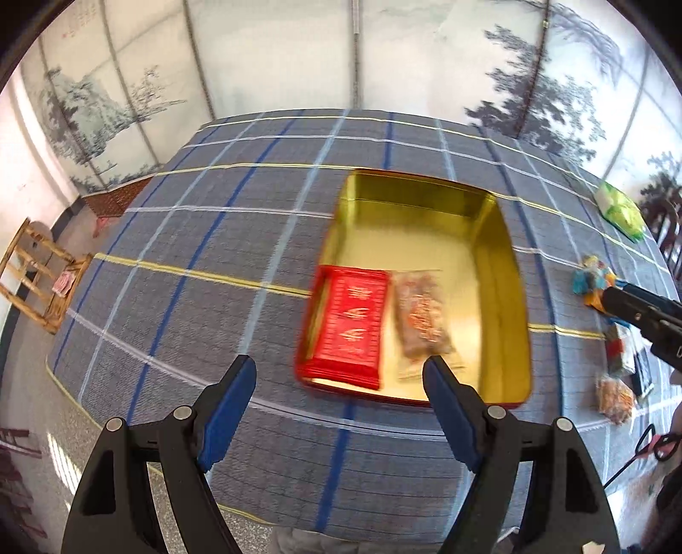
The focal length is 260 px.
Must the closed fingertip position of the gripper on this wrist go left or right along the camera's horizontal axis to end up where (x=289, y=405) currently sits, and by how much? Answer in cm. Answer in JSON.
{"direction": "left", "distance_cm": 4.0}

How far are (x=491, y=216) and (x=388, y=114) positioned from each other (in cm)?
38.6

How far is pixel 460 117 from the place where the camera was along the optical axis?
56.8cm

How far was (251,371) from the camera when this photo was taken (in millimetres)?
99

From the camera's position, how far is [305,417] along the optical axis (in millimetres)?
187

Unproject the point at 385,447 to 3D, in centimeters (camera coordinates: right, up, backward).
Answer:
(3.5, -12.0, -17.2)

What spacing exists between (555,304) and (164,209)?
557 mm

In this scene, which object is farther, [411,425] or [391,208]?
[391,208]

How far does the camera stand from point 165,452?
0.161 ft

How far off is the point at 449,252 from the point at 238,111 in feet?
2.67

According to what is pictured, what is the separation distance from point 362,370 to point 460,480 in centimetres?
12.6

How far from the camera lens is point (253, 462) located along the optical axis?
0.546 feet

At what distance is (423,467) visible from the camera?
0.16 metres

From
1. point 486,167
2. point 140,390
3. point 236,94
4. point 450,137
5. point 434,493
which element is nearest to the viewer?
point 434,493

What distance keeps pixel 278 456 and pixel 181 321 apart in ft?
0.54

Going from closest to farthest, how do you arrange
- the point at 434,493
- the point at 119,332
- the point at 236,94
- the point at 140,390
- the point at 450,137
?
the point at 434,493 → the point at 140,390 → the point at 119,332 → the point at 450,137 → the point at 236,94

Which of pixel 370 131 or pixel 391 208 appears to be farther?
pixel 370 131

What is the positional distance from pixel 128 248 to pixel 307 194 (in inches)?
11.13

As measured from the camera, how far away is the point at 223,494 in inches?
5.88

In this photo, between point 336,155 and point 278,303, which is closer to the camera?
point 278,303

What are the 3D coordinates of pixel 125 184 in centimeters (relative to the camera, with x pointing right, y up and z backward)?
(-120.2, 59.4, -102.0)

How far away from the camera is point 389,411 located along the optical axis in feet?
0.61

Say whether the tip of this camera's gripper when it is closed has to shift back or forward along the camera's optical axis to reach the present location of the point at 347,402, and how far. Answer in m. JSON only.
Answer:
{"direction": "forward", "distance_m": 0.062}

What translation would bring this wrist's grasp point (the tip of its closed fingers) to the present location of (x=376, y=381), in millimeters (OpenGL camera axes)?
(28, -36, -62)

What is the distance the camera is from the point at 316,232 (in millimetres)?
287

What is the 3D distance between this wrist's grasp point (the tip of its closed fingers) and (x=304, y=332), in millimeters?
57

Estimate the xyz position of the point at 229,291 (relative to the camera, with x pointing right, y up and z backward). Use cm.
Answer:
(-11.2, -0.2, -25.1)
